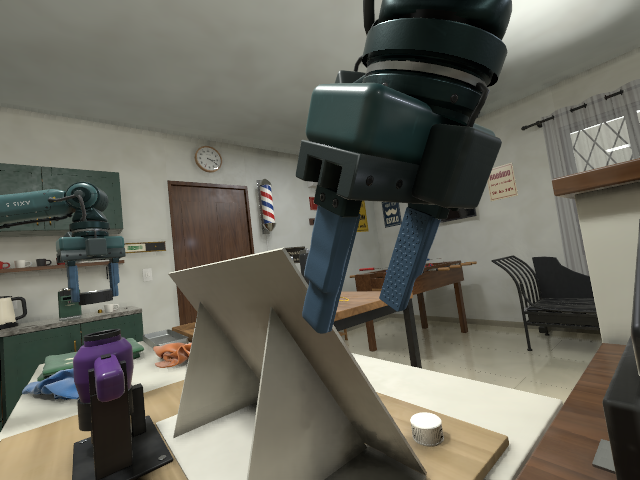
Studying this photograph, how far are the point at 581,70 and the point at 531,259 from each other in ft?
6.465

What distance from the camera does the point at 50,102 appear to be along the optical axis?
2.424m

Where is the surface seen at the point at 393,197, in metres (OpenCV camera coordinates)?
(0.036, -0.021, 0.145)

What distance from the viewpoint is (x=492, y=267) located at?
146.37 inches

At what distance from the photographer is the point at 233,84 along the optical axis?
2487 mm

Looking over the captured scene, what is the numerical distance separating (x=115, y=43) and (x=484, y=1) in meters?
2.559

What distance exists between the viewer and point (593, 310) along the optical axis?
2.439 metres

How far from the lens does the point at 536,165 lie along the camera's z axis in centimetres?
331.3

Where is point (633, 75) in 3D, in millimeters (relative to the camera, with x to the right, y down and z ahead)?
(2871, -1506, 2713)

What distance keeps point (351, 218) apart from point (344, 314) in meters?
0.963

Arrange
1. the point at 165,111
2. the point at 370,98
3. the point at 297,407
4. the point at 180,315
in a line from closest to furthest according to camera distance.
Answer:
the point at 370,98, the point at 297,407, the point at 165,111, the point at 180,315

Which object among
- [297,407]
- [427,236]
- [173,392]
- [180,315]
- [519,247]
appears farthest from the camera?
[519,247]

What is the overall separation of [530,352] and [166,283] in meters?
3.537

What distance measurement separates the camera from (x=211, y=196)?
134.24 inches

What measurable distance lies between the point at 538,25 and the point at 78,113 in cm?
384.1

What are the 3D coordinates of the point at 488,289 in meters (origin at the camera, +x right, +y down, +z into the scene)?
(2.142, 0.629, 3.767)

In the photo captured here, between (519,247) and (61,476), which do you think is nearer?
(61,476)

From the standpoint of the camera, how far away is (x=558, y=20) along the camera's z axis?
2215 mm

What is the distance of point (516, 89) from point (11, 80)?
14.644 ft

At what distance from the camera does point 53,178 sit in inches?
91.07

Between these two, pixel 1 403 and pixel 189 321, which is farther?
pixel 189 321

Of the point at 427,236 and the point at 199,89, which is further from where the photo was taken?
the point at 199,89

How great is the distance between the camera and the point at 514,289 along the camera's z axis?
354.1 centimetres
